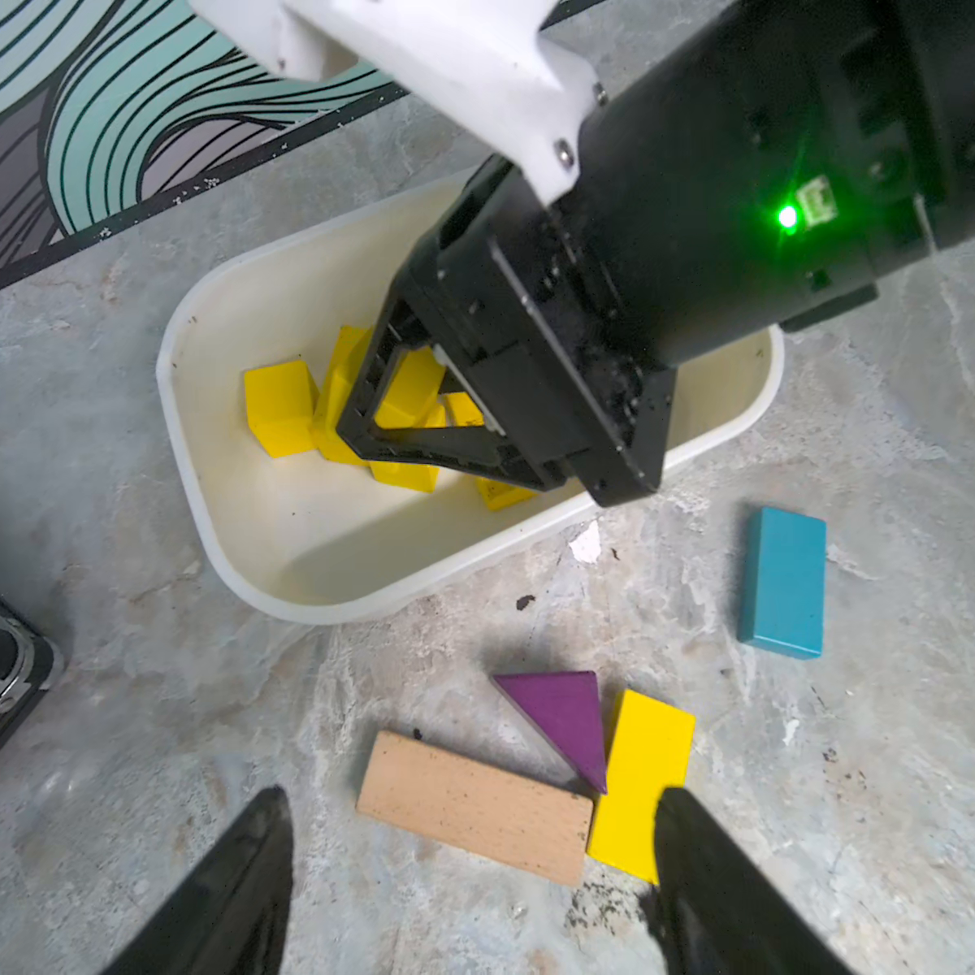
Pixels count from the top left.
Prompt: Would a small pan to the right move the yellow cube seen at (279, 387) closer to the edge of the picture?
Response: Yes

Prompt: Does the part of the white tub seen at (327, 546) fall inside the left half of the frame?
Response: Yes

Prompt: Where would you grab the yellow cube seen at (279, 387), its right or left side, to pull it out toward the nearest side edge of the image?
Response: Left

